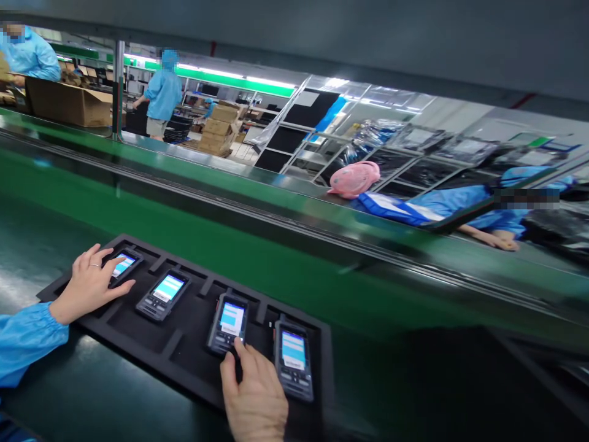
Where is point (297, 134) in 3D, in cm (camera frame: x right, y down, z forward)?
(4.7, -165.6, 326.3)

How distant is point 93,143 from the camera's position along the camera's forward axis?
0.921 metres

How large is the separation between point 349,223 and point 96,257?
153.1cm

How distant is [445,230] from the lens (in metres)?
1.601

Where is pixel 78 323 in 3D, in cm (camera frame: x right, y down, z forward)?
(-29.8, 22.0, 19.0)

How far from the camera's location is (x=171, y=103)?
1.984 m

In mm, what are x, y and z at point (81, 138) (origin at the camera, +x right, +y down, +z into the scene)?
(-1405, -830, 886)

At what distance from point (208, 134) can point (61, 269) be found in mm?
3405

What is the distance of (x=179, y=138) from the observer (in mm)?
3163

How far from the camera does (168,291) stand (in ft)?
1.018

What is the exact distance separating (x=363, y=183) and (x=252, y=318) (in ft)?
4.338

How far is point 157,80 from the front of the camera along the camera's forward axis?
167.6 cm

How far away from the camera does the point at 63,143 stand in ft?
3.026

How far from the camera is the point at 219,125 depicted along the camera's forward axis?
2.708 metres

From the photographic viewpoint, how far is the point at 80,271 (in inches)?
8.01
